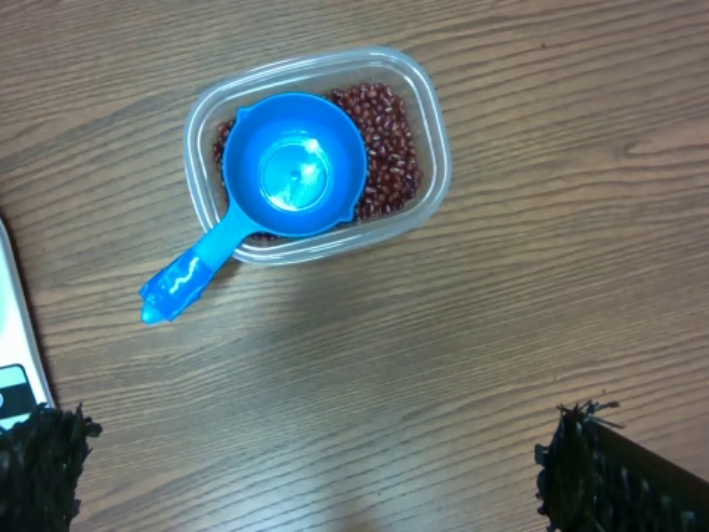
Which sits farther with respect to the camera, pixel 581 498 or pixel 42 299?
pixel 42 299

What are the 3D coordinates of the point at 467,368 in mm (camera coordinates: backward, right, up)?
(-388, 89, -82)

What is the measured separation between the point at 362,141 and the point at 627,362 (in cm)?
28.9

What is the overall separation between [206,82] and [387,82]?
138 mm

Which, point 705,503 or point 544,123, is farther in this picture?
point 544,123

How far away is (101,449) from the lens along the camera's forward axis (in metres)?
0.36

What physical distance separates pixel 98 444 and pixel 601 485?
37.8 cm

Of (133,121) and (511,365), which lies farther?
(511,365)

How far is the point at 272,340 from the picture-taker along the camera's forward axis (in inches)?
14.50

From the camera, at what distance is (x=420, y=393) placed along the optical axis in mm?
385

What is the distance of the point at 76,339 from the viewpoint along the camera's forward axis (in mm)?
350

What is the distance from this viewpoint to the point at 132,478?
36.2cm

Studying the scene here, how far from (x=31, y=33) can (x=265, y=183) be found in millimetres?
214

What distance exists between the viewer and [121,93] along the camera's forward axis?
34.3 cm

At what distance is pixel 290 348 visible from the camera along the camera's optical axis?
0.37 metres

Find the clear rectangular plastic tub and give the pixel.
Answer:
(432, 160)

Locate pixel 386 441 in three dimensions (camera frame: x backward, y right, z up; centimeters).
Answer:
(-38.4, 2.5, -13.9)

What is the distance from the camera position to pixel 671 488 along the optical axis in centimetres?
6.8
